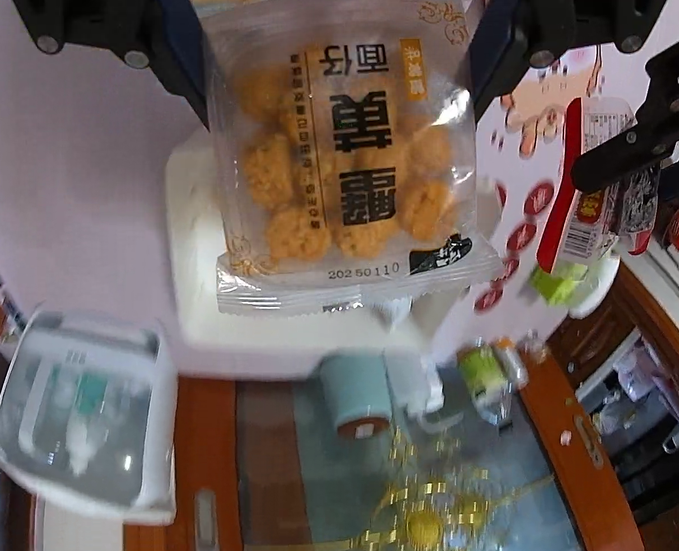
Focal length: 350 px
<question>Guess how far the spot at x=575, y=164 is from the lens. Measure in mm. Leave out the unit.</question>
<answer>121</answer>
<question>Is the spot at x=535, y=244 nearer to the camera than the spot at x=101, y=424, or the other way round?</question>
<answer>spot at x=101, y=424</answer>
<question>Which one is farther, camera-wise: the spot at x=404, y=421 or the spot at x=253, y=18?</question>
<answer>spot at x=404, y=421</answer>
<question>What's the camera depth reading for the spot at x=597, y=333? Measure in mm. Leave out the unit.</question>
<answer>1218</answer>
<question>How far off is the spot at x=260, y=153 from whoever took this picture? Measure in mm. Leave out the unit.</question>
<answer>88</answer>
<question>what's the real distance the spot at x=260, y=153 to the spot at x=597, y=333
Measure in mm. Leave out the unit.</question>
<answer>1669</answer>
